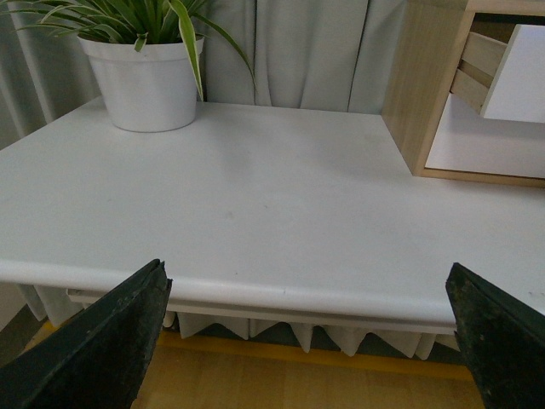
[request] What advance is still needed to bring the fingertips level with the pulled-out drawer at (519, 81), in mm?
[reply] About 242 millimeters along the axis.
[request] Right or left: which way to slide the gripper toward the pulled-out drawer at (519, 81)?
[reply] I'd say right.
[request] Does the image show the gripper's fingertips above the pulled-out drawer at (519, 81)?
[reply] No.
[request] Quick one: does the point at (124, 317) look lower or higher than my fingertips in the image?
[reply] In the image, the point at (124, 317) appears lower than the fingertips.
